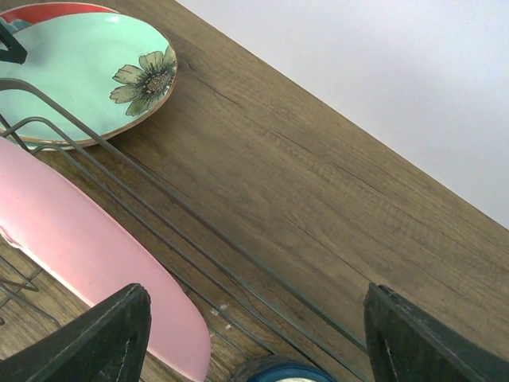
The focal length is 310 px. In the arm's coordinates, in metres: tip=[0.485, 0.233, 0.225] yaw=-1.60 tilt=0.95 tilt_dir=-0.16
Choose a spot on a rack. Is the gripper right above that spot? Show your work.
Rack: at (82, 161)
Going straight down, the gripper lands at: (214, 338)
Error right in the picture ~ -0.151 m
Error up in the picture ~ 0.165 m
Picture right, in the arm's axes = (cos(yaw), sin(yaw)) = (cos(-1.60), sin(-1.60)) = (-0.029, -1.000)
Picture up, in the arm's axes = (-sin(yaw), cos(yaw)) = (1.000, -0.029)
Move = error right * picture right + error up * picture up = -0.151 * (-0.029, -1.000) + 0.165 * (1.000, -0.029) = (0.169, 0.146) m
Goal = tip + move = (0.485, 0.233) + (0.169, 0.146) = (0.654, 0.379) m
Distance to move = sqrt(0.169**2 + 0.146**2) = 0.223 m
Lined up (within 0.02 m)? 0.223 >= 0.02, so no
